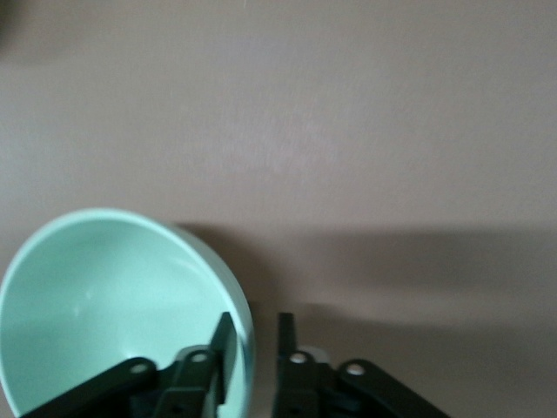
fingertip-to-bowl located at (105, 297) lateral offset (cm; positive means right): -9.8
